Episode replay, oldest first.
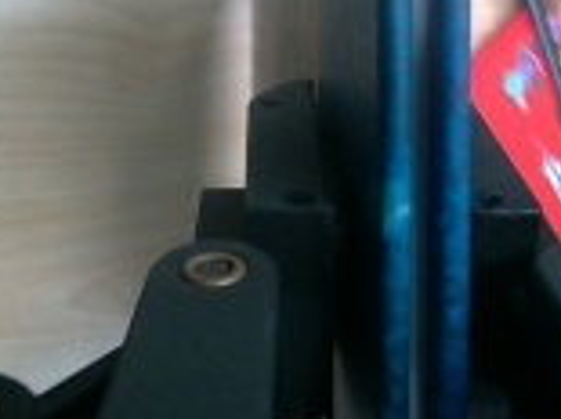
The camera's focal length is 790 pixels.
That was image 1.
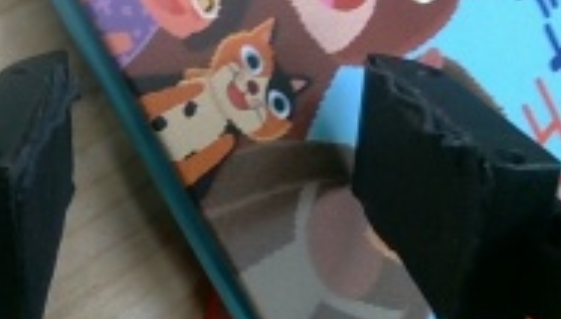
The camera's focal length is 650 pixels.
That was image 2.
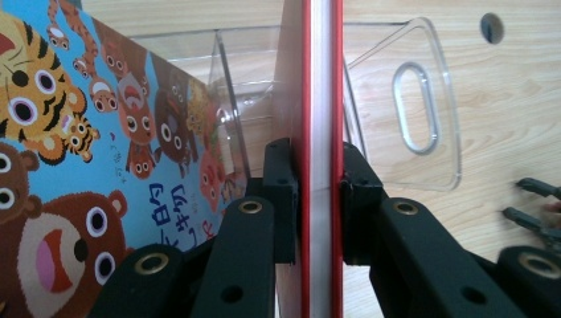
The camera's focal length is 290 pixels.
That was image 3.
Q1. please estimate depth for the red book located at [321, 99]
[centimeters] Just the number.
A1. 9.0

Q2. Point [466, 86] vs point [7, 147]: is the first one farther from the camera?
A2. yes

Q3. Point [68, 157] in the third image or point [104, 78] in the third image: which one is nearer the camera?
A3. point [68, 157] in the third image

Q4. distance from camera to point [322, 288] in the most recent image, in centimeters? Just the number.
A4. 8.7

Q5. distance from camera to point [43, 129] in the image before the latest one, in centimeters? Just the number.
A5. 7.4

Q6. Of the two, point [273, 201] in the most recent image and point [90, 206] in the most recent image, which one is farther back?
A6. point [90, 206] in the most recent image

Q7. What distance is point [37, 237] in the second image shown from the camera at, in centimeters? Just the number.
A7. 7.3

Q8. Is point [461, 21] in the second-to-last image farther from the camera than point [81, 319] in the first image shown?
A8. no

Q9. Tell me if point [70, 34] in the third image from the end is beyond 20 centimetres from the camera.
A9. yes

